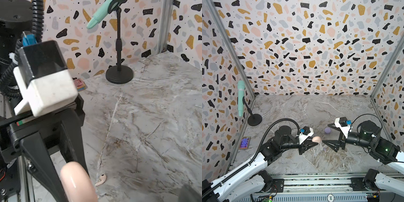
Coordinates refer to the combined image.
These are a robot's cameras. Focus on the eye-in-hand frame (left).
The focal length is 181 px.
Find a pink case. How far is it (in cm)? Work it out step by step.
Pixel: (79, 192)
Opposite edges: (67, 197), (94, 187)
Span in pixels = sqrt((94 - 67)^2 + (197 - 187)^2) = 29 px
Real span ≈ 2.4 cm
Depth = focal length * real span / span in pixels = 181 * 2.4 / 29 = 15.0 cm
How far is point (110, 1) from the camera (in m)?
0.567
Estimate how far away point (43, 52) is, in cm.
13.5
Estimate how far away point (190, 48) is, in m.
0.774
